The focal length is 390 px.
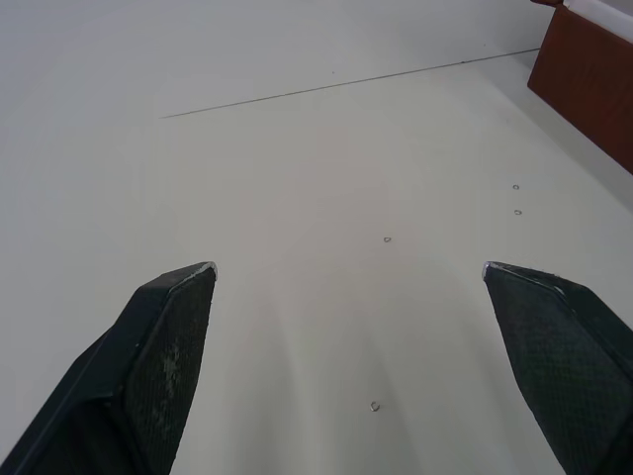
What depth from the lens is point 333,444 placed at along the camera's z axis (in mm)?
131

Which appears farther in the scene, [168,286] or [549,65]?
[549,65]

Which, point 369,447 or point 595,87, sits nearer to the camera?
point 369,447

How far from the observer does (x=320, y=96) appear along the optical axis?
28.3cm

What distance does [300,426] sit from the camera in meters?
0.14

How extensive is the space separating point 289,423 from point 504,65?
296mm

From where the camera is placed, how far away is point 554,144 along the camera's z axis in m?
0.24

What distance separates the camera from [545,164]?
0.23 metres

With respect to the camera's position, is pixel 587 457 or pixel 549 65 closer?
pixel 587 457

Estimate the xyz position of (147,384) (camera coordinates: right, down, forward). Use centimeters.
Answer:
(-2.7, 2.4, 6.1)

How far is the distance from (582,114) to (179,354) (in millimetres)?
264

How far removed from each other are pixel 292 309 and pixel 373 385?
4.5 cm

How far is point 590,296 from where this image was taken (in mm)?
70

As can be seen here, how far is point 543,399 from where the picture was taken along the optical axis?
0.250 feet

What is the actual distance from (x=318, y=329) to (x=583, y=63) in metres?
0.22

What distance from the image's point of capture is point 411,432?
130 millimetres

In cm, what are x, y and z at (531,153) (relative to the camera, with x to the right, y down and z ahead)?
(12.7, -4.9, 23.3)

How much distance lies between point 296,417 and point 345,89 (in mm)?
229

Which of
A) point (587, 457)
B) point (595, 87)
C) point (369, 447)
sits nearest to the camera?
point (587, 457)

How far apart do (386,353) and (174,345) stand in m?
0.10

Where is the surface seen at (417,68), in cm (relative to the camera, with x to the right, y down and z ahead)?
(7.7, -13.0, 30.5)

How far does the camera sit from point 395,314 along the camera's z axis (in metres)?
0.16

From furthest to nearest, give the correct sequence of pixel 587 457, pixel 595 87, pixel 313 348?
1. pixel 595 87
2. pixel 313 348
3. pixel 587 457
